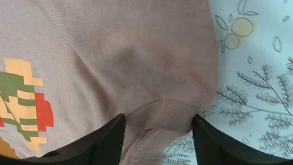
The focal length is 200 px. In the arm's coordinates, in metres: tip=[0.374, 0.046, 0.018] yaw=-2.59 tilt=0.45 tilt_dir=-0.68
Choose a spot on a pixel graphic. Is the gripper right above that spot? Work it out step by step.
Pixel graphic: pixel (22, 100)
Spot straight below the gripper: (158, 117)
Offset right in the picture ≈ -0.115 m
Offset up in the picture ≈ 0.005 m
Picture right, in the arm's axes = (cos(yaw), sin(yaw)) = (cos(-2.59), sin(-2.59)) = (-0.852, -0.524)
Picture up, in the arm's axes = (-sin(yaw), cos(yaw)) = (0.524, -0.852)
Move = offset right · picture right + offset up · picture up = -0.115 · (-0.852, -0.524) + 0.005 · (0.524, -0.852) = (0.101, 0.056) m
New position = tip + move = (0.374, 0.046) + (0.101, 0.056) = (0.475, 0.102) m
Distance to move = √(0.101² + 0.056²) = 0.115 m
Lined up (within 0.02 m)? 0.115 ≥ 0.02, so no
